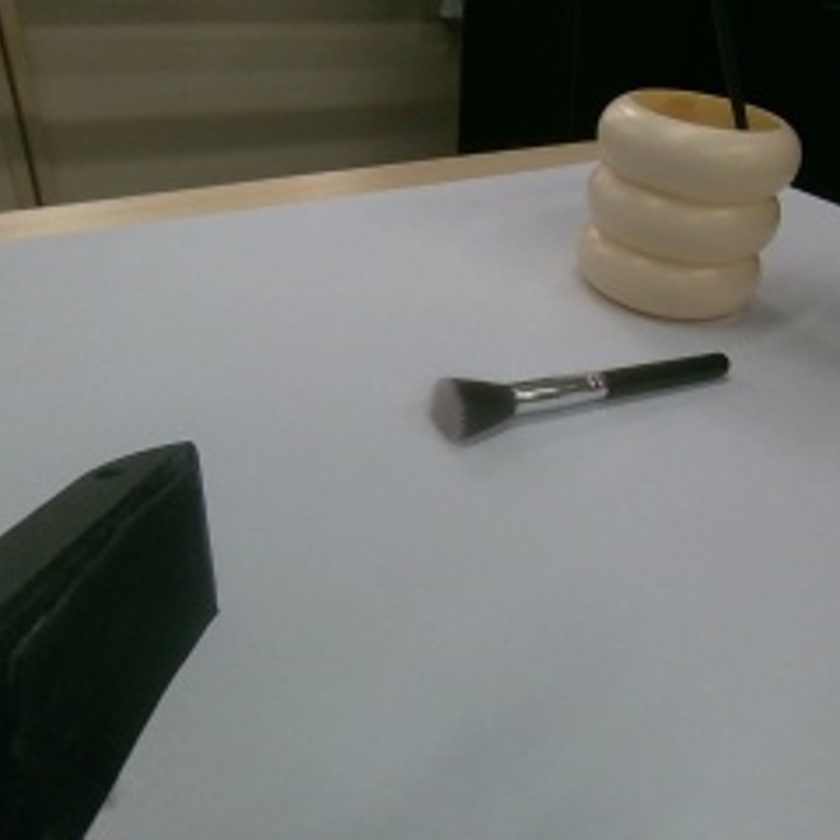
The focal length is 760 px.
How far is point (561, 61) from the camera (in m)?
1.45
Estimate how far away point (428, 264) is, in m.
0.43
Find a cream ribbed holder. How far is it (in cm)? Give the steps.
Pixel: (687, 183)
Edge pixels: (588, 181), (775, 228)
Span in the image = sqrt((775 - 588)**2 + (228 - 181)**2) = 193 px
Real span ~ 9.8 cm
Distance from the camera = focal length * real span / span in the image = 760 * 9.8 / 193 = 38.6 cm
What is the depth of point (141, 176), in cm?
148.0
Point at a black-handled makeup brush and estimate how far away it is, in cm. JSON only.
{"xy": [477, 407], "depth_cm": 29.1}
